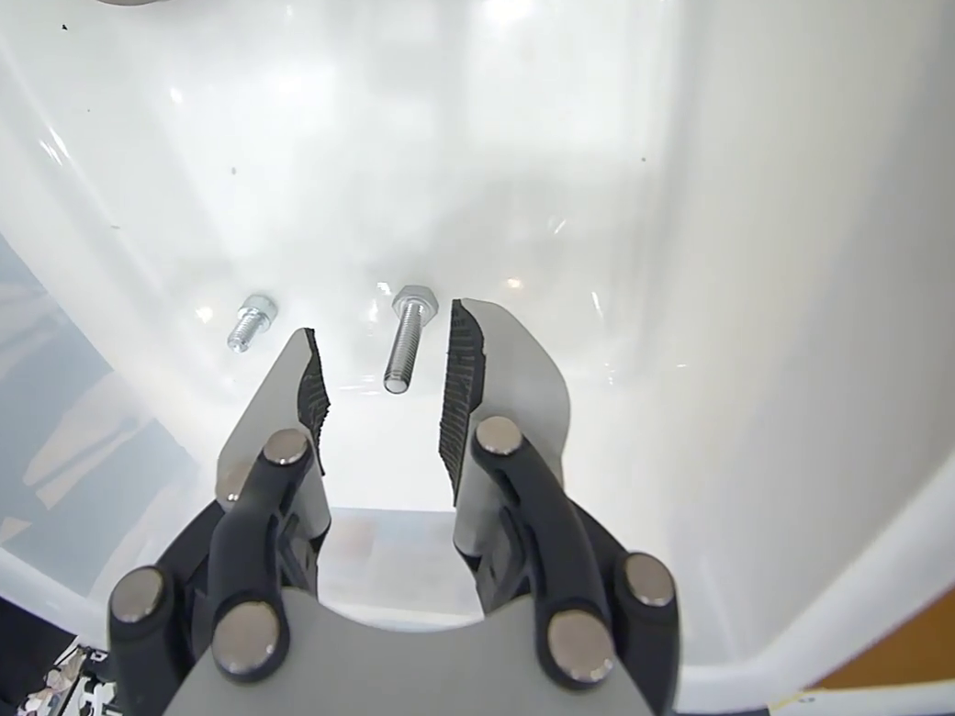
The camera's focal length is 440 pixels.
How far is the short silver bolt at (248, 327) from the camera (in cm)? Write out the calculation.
Actual size ≈ 2.3 cm
Endpoints: (235, 352), (266, 297)
Size in the image = √((266 − 235)² + (352 − 297)²) = 63 px
Distance = focal length × actual size / size in the image = 440 × 2.3 / 63 = 16.1 cm
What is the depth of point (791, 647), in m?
0.077
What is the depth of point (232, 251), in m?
0.149
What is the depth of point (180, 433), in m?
0.222
